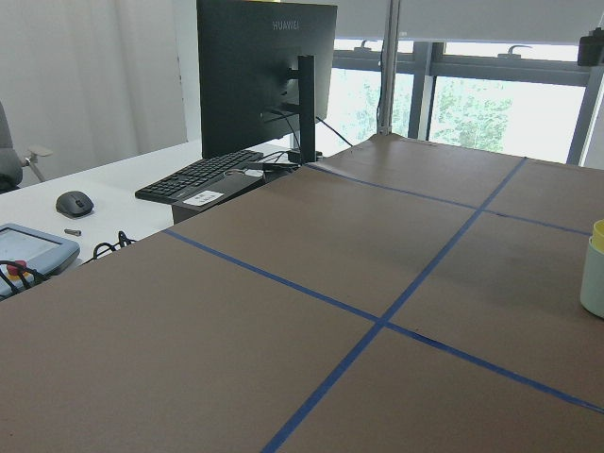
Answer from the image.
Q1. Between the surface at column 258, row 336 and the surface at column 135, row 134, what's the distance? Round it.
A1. 2.1 m

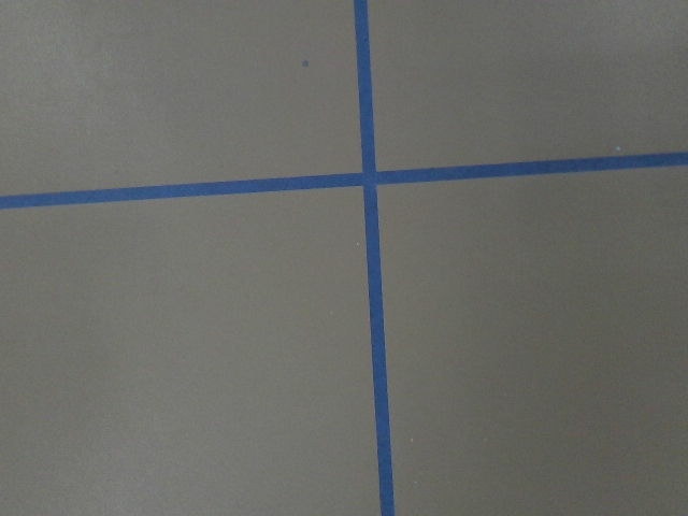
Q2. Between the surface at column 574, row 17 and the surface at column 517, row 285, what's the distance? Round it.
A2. 0.2 m

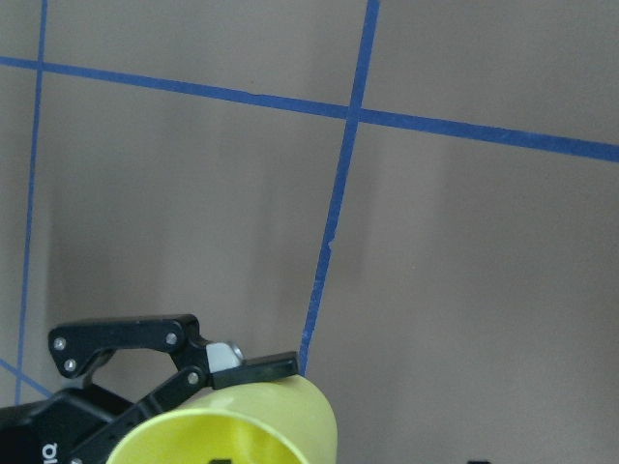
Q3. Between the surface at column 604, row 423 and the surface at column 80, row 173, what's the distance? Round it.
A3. 0.5 m

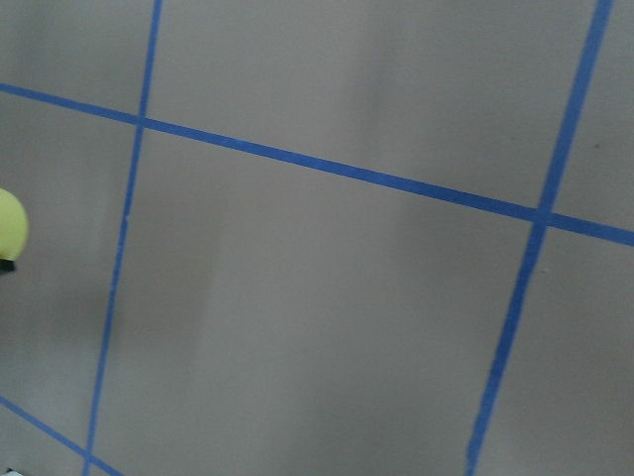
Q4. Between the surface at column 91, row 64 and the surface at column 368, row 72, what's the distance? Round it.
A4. 0.3 m

